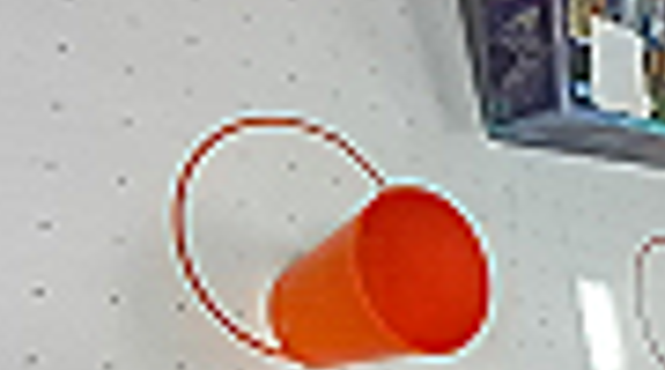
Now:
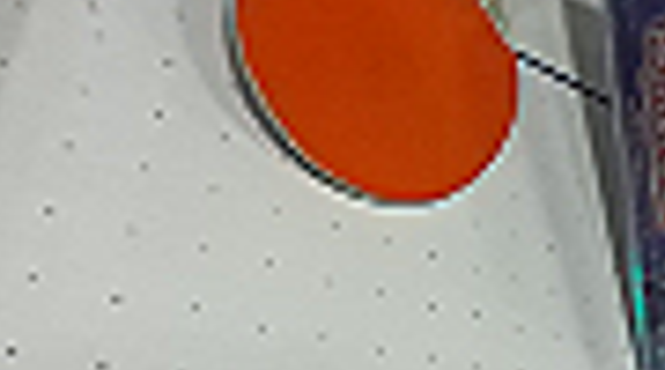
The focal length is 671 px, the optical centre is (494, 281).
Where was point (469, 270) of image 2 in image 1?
[327, 14]
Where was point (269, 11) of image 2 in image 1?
out of view
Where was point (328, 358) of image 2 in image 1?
[197, 61]
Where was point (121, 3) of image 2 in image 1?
out of view
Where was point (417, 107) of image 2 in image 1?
out of view
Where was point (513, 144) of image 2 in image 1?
out of view
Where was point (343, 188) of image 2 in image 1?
out of view
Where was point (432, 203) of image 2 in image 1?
out of view
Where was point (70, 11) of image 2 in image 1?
out of view
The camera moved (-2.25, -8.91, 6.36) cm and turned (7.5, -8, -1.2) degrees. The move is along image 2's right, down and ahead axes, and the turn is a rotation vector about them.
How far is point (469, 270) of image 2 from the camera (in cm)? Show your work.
Same point in image 1: (327, 14)
Lens distortion: small
Without the rotation = (327, 14) rotated by (-7.5, 8, 1.2) degrees = (433, 114)
Parallax in y = 114 - 270 = -156 px
Pixels from centre = 114 - 281 = -167 px
Depth = (focal length * move down - pixels from centre * move ahead) / parallax = (671 * (-8.91) - (-167) * 6.36) / (-156) = (-5978.61 - (-1062.12)) / (-156) = -4916.49 / (-156) = 31.5 cm
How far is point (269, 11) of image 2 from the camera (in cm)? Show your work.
Same point in image 1: out of view, so can't triangulate
Depth by eye: about 27.5 cm
